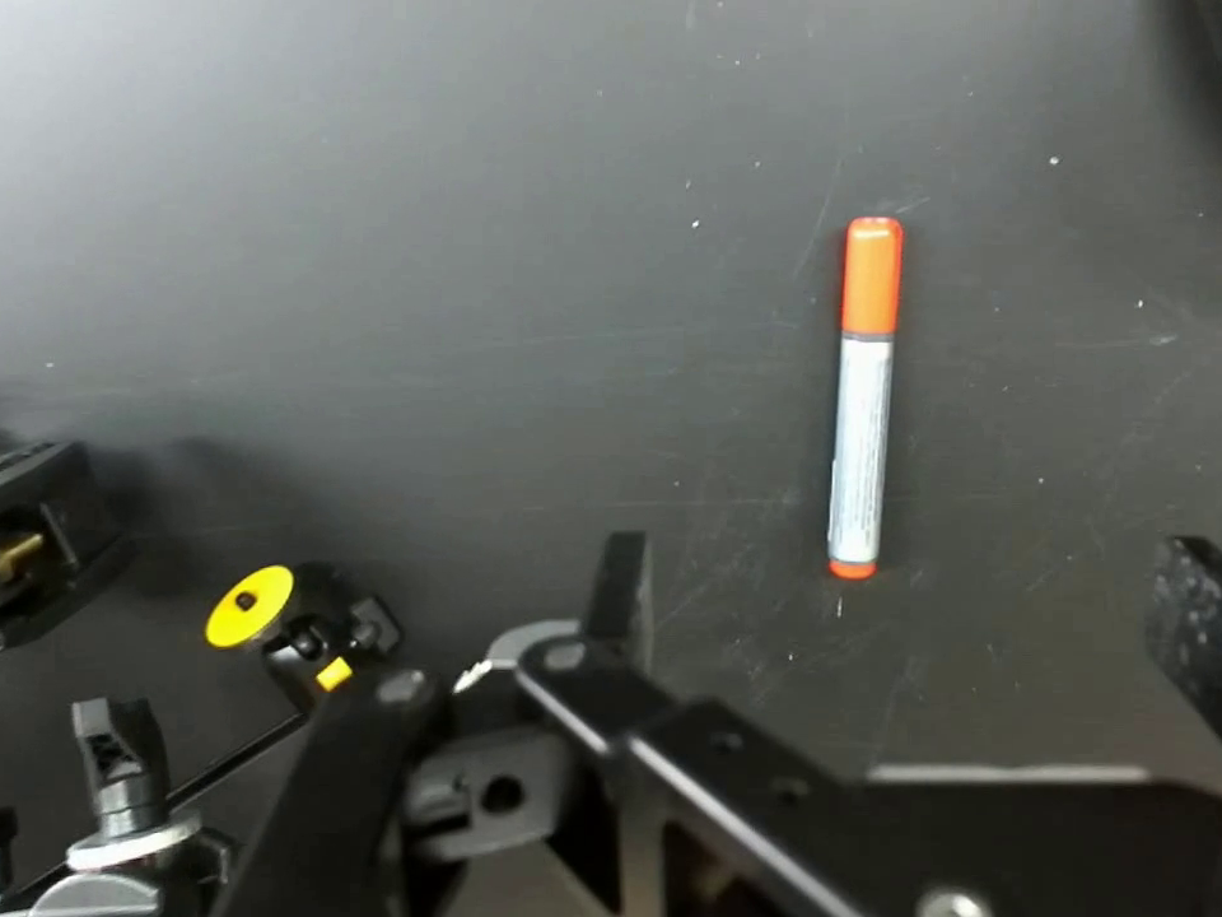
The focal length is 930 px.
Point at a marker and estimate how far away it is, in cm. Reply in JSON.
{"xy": [876, 231], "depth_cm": 30.4}
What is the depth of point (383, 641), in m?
0.363
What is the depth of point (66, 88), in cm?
30.1
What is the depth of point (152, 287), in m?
0.325
